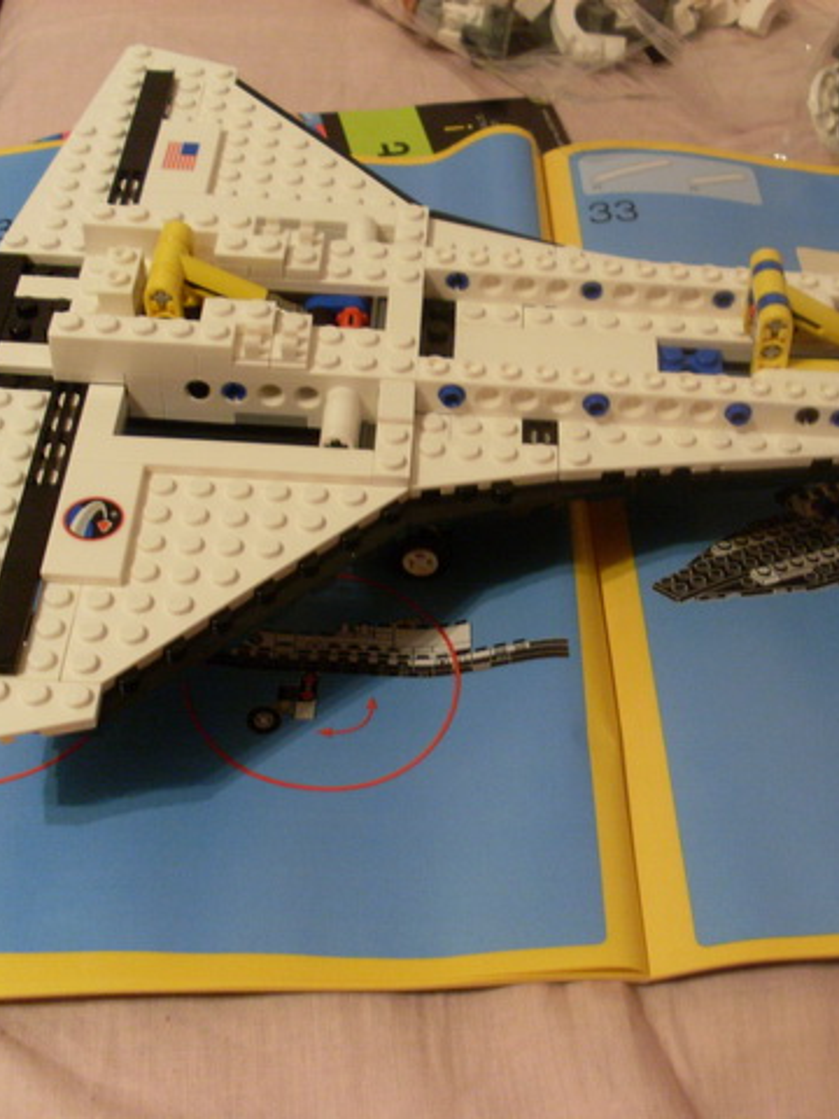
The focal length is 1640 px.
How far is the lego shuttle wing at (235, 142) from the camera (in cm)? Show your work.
Edge pixels: (2, 249), (416, 204)
Real span ~ 11.1 cm
Span in the image = sqrt((416 - 2)**2 + (249 - 204)**2) = 416 px
Depth = focal length * real span / span in the image = 1640 * 11.1 / 416 = 43.8 cm
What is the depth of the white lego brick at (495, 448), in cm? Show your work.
Edge pixels: (415, 450), (558, 453)
Real span ~ 3.2 cm
Span in the image = sqrt((558 - 415)**2 + (453 - 450)**2) = 143 px
Depth = focal length * real span / span in the image = 1640 * 3.2 / 143 = 36.7 cm
